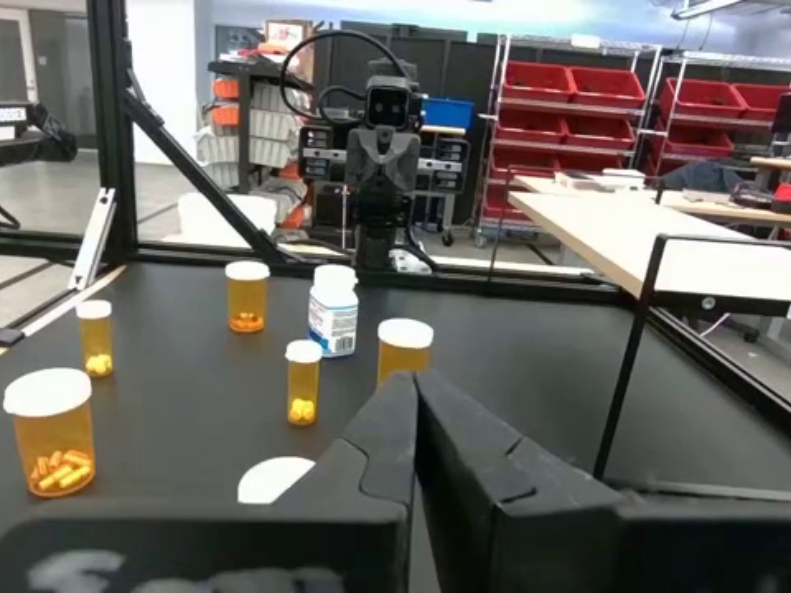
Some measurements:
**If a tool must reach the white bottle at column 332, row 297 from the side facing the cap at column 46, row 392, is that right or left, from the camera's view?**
left

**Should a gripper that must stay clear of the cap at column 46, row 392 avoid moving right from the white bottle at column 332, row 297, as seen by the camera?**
no

